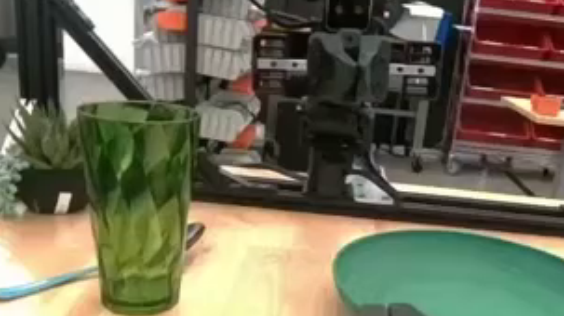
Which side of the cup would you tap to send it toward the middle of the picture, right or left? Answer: left
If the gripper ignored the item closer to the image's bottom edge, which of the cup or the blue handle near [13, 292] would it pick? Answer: the cup
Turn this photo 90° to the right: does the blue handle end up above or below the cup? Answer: above
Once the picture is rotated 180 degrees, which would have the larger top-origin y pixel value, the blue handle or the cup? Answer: the cup
